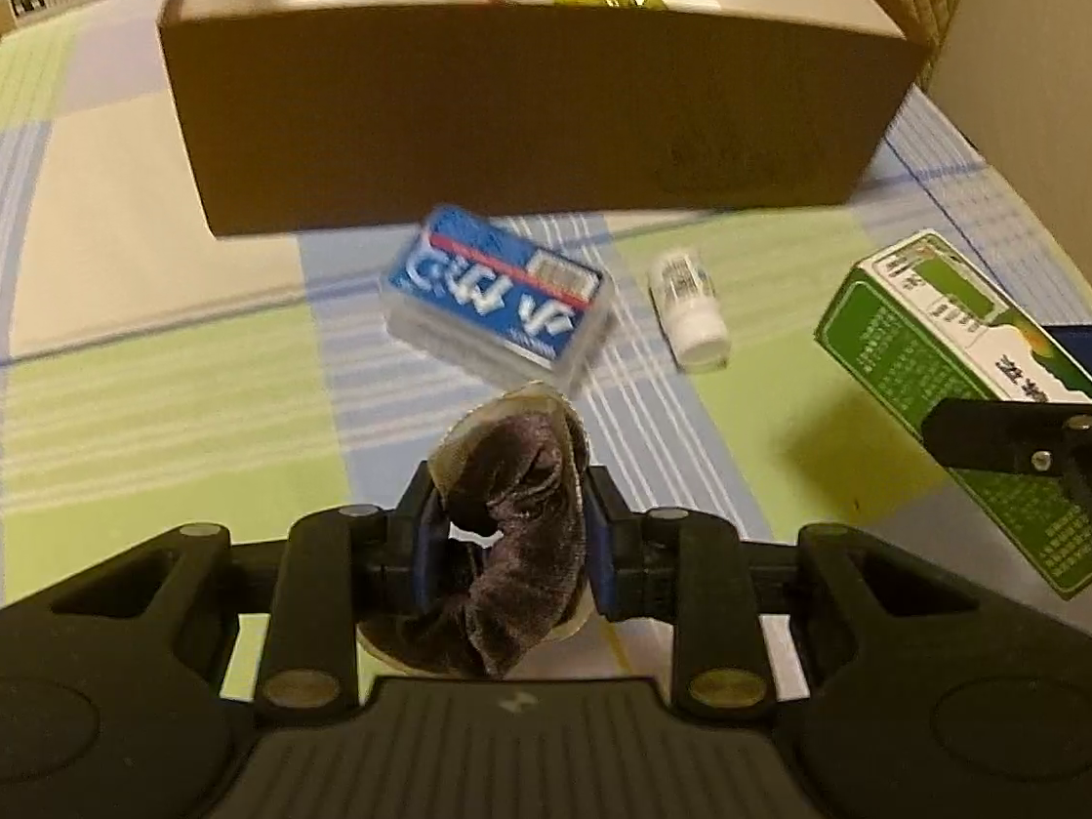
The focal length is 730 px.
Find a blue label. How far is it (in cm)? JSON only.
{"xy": [517, 293], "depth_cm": 28.3}
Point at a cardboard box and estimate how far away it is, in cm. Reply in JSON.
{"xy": [343, 76], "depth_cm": 26.3}
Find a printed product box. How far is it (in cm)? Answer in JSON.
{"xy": [913, 323], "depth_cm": 17.4}
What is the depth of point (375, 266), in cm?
32.3
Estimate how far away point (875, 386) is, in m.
0.19
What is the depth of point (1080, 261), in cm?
76.8
